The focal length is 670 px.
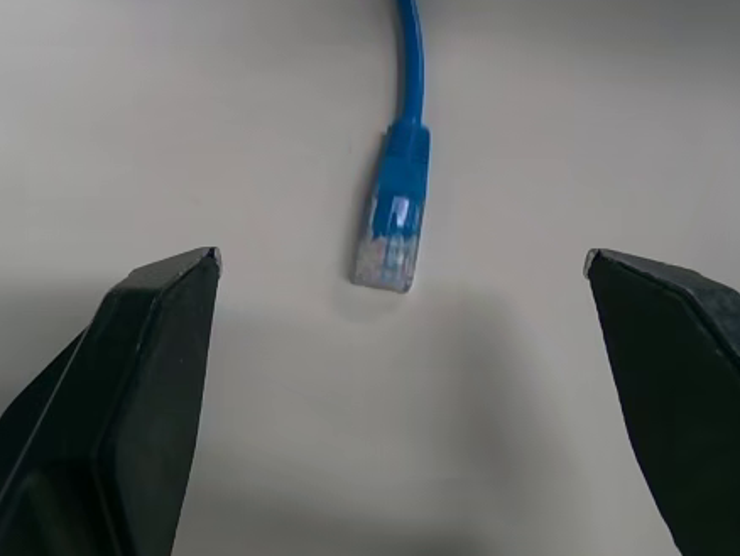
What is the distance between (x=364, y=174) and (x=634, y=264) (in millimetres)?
68

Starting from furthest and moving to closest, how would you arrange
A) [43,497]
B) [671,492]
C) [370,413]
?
[370,413] → [671,492] → [43,497]

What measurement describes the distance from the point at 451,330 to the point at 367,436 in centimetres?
2.7

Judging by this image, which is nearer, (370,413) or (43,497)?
(43,497)

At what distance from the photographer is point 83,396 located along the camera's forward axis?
65 mm

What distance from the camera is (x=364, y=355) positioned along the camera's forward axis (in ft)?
0.416

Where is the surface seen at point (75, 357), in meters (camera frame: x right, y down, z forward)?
(-0.030, 0.008, 0.068)

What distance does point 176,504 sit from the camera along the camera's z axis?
0.261ft

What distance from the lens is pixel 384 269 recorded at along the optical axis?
13.2 centimetres

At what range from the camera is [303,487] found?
4.43 inches

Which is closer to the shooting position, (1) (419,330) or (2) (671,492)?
(2) (671,492)

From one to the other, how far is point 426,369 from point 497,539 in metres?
0.032

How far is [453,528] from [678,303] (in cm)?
5.4

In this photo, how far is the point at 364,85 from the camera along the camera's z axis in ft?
0.505

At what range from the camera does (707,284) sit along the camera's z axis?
80 mm

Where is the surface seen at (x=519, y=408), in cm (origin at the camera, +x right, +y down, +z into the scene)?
(2.7, 2.3, 12.2)

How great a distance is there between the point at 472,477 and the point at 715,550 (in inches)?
1.86

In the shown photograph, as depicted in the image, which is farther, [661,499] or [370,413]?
[370,413]

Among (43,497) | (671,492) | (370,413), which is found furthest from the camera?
(370,413)

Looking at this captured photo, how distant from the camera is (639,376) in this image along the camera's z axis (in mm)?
89

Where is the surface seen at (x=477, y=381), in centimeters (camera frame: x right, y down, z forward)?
(2.0, 1.9, 12.5)

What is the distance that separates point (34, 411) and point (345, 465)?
6.2 cm

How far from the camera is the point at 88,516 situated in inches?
2.46
